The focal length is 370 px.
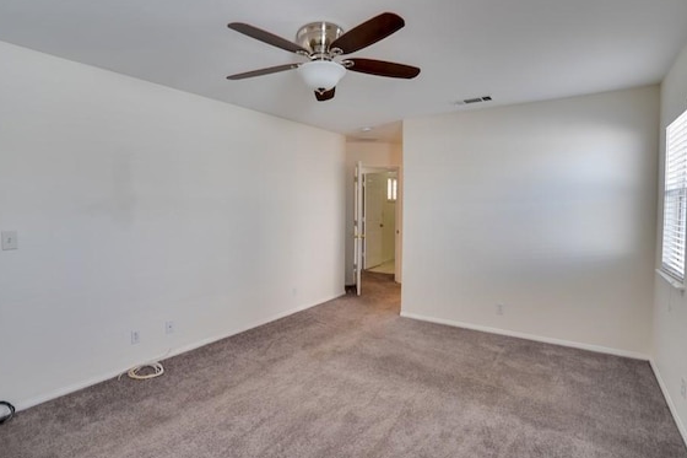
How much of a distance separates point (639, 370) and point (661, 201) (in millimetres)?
1479

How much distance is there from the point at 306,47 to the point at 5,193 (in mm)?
2257

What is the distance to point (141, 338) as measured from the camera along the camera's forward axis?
3.28 m

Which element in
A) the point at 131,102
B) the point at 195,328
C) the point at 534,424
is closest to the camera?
the point at 534,424

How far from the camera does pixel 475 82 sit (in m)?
3.26

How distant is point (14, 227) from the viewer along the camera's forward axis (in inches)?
98.5

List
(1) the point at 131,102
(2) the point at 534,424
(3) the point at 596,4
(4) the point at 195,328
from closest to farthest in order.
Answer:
(3) the point at 596,4, (2) the point at 534,424, (1) the point at 131,102, (4) the point at 195,328

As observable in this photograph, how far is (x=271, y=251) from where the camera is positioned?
14.9ft

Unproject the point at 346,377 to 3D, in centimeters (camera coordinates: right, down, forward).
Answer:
(2, 123, 312)

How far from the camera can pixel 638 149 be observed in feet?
11.3

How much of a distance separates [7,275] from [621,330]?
5135 mm

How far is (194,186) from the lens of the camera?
11.9ft

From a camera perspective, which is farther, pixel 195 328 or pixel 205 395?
pixel 195 328

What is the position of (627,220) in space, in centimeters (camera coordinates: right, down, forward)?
(268, -9, 354)

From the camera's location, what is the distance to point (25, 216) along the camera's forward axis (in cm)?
255

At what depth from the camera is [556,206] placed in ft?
12.7

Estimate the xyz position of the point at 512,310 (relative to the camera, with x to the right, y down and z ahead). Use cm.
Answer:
(188, 90, 419)

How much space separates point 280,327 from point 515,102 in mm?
3612

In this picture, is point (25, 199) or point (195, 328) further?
point (195, 328)

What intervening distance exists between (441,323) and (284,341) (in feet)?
6.42

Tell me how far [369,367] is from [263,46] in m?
2.71

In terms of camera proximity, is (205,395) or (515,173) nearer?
(205,395)

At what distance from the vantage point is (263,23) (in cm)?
215
